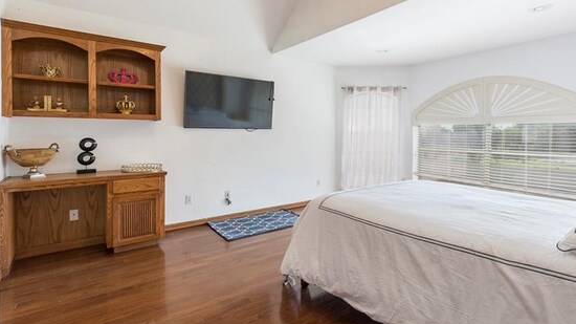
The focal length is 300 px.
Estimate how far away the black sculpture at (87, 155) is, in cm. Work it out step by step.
Opposite edges: (88, 137), (86, 173)
Actual size ≈ 38.7 cm
Size in the image = √((88 − 86)² + (173 − 137)²) = 36 px
Distance from the camera = focal length × actual size / size in the image = 300 × 38.7 / 36 = 322.5 cm
